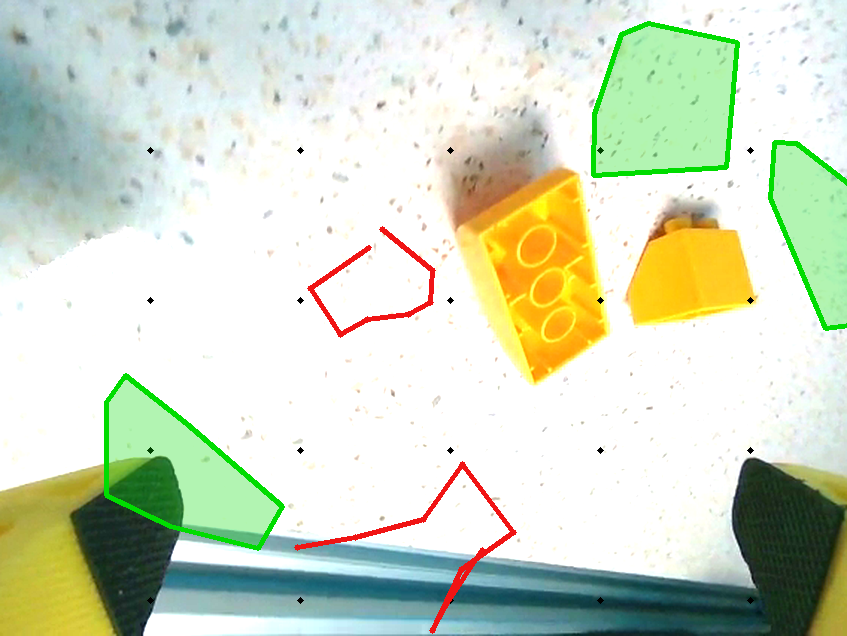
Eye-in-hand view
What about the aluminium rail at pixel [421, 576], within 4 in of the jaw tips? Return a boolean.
false
